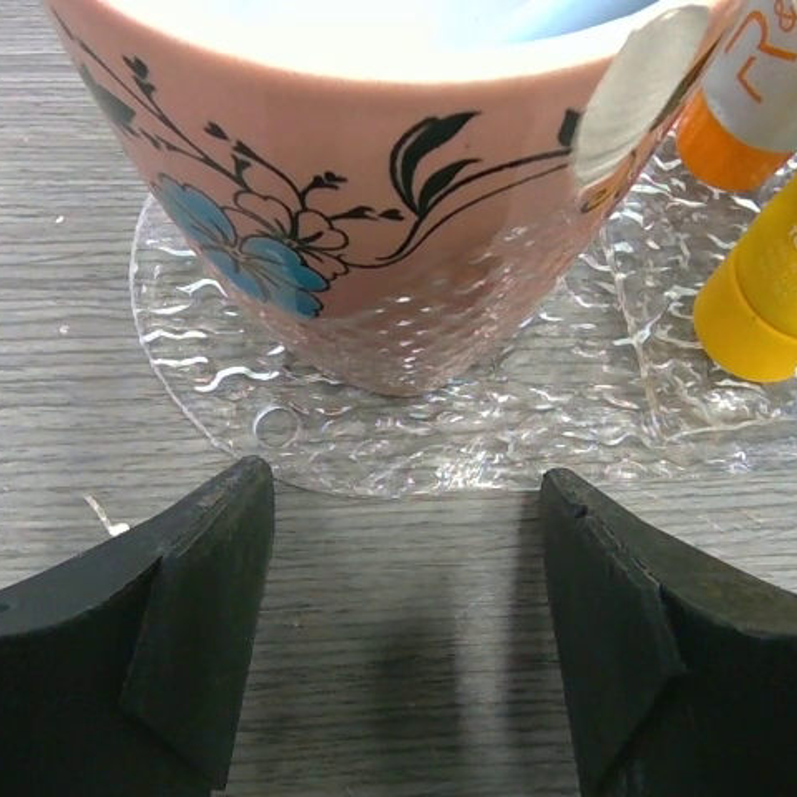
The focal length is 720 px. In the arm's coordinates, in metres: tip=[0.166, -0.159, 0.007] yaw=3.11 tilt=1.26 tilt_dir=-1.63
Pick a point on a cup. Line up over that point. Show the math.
Cup: at (376, 216)
Going straight down, the gripper lands at: (401, 492)
Offset right in the image ≈ -0.008 m
Offset up in the image ≈ 0.006 m
Image right, in the arm's axes = (cos(yaw), sin(yaw)) = (cos(3.11), sin(3.11)) = (-1.000, 0.032)
Image up, in the arm's axes = (-sin(yaw), cos(yaw)) = (-0.032, -1.000)
Move = offset right × image right + offset up × image up = -0.008 × (-1.000, 0.032) + 0.006 × (-0.032, -1.000) = (0.008, -0.006) m
Goal = tip + move = (0.166, -0.159) + (0.008, -0.006) = (0.174, -0.165) m
Length of the move = √(0.008² + (-0.006)²) = 0.010 m
Lined up already (within 0.02 m)? 0.010 < 0.02, so yes
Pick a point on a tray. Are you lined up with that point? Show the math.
Tray: at (208, 357)
Going straight down, the gripper lands at: (401, 492)
Offset right in the image ≈ -0.044 m
Offset up in the image ≈ 0.031 m
Image right, in the arm's axes = (cos(yaw), sin(yaw)) = (cos(3.11), sin(3.11)) = (-1.000, 0.032)
Image up, in the arm's axes = (-sin(yaw), cos(yaw)) = (-0.032, -1.000)
Move = offset right × image right + offset up × image up = -0.044 × (-1.000, 0.032) + 0.031 × (-0.032, -1.000) = (0.043, -0.032) m
Goal = tip + move = (0.166, -0.159) + (0.043, -0.032) = (0.209, -0.191) m
Length of the move = √(0.043² + (-0.032)²) = 0.054 m
Lined up (within 0.02 m)? 0.054 ≥ 0.02, so no
